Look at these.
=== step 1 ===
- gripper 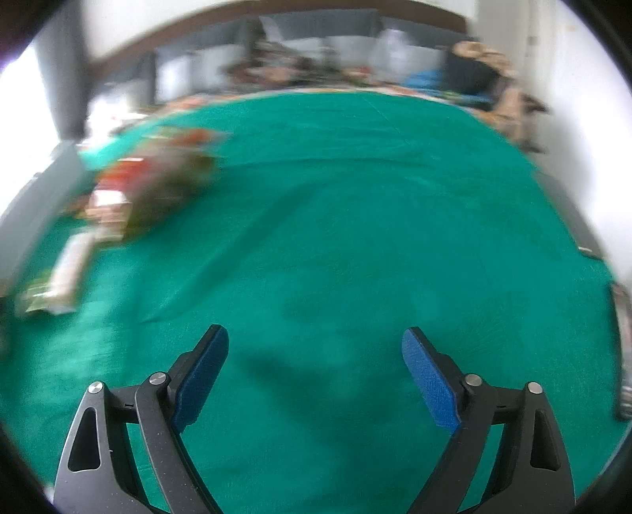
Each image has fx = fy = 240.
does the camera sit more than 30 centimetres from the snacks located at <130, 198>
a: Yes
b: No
b
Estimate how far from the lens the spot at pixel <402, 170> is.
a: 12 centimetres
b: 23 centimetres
b
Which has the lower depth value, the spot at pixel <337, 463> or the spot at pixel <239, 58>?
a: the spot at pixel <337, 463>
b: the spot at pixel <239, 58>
a
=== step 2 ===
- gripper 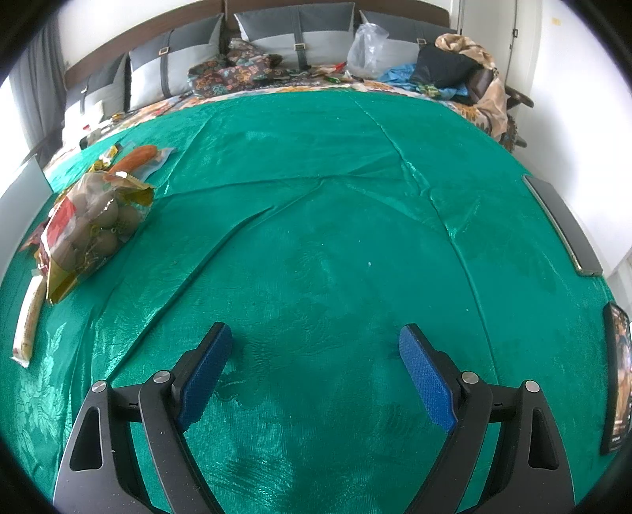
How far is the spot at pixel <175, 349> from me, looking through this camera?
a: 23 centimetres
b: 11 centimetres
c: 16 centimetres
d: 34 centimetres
b
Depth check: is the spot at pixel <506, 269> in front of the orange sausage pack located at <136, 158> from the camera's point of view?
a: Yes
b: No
a
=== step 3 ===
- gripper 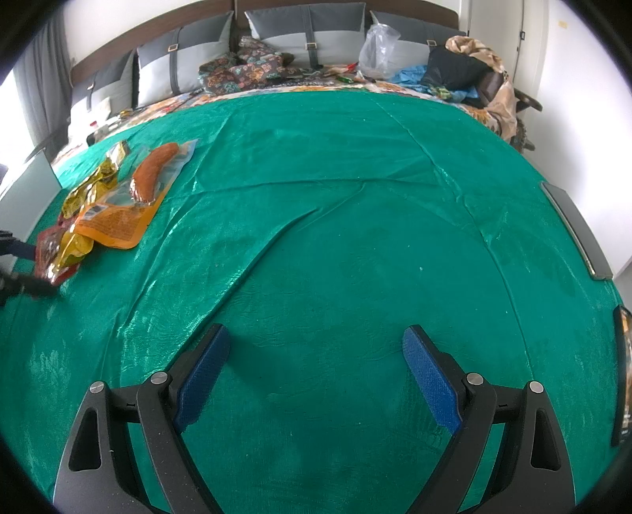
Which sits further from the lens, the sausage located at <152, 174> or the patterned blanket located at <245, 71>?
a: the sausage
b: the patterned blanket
b
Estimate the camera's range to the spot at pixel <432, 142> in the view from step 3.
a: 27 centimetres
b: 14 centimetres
a
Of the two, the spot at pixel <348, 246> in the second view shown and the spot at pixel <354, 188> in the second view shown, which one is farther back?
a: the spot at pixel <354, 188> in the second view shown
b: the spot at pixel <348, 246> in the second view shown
a
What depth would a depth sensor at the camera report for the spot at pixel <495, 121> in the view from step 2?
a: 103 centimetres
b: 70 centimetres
b
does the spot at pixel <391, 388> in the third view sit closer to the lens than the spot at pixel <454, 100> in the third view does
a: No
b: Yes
b
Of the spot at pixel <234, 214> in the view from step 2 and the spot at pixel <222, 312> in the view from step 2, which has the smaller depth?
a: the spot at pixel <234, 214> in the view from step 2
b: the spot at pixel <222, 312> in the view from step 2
b
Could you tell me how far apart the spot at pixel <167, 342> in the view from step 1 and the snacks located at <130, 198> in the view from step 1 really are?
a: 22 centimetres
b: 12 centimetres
b
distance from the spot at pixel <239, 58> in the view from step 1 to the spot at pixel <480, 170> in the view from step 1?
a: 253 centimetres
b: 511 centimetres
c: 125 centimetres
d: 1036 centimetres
c
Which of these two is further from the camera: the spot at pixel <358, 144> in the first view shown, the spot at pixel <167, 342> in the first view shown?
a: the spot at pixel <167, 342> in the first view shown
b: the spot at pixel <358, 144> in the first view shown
b
